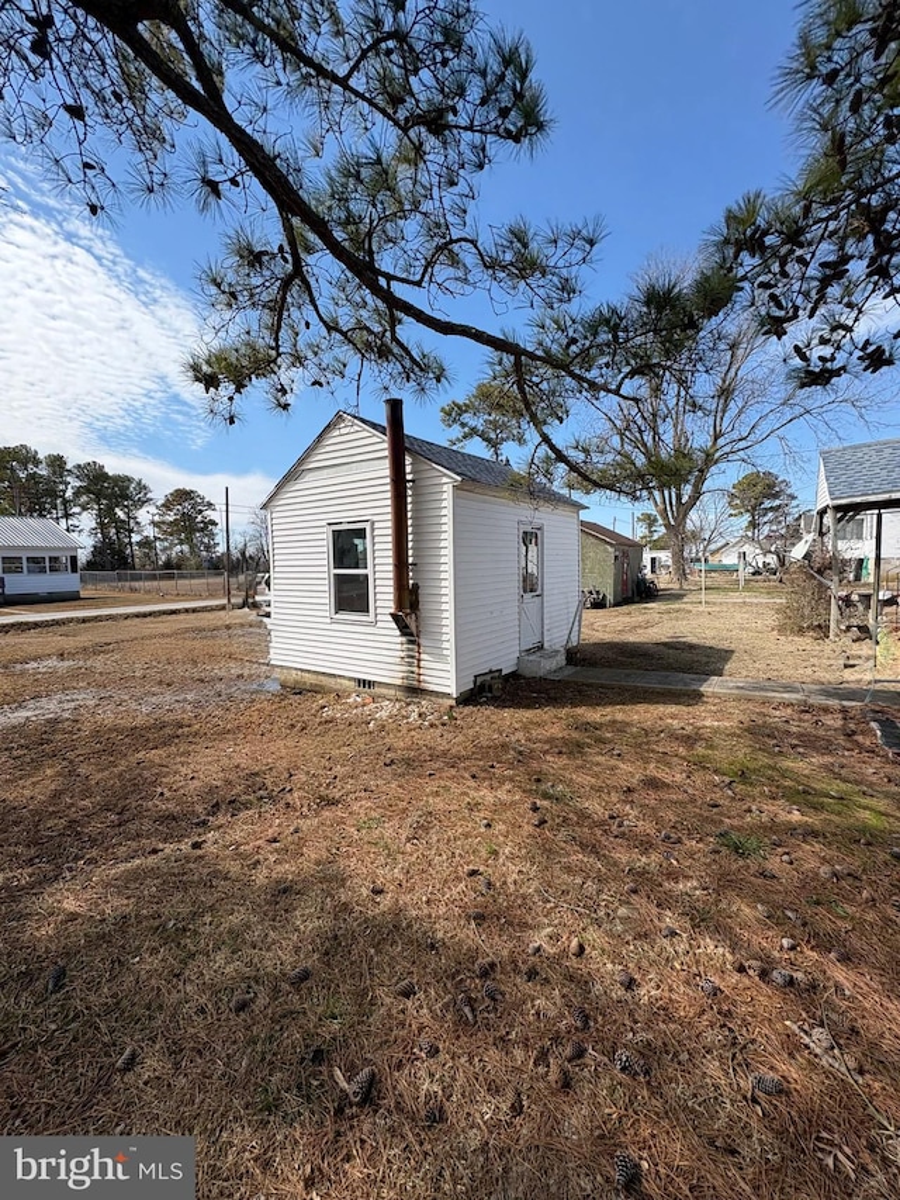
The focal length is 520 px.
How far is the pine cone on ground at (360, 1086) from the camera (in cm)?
166.4
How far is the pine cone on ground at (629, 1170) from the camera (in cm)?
139.6
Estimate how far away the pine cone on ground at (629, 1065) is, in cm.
169.7
